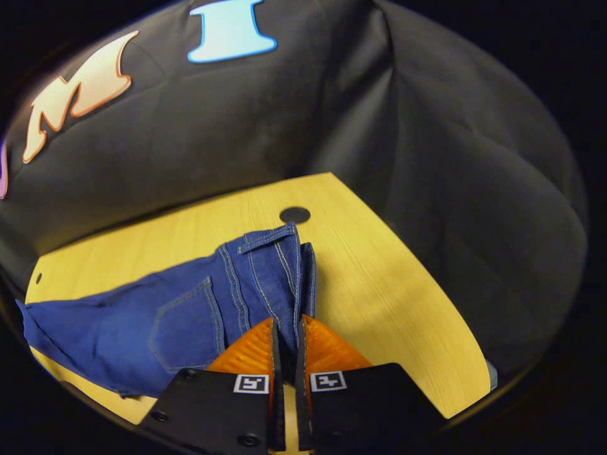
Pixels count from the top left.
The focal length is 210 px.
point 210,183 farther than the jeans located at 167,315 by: 21.2 cm
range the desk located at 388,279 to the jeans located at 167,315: 27.7 cm
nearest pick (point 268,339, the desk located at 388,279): point 268,339
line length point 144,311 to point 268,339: 19.1 cm
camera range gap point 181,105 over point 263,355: 15.3 cm
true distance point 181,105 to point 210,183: 19.8 cm
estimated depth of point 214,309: 18.0 cm
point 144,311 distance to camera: 16.8 cm
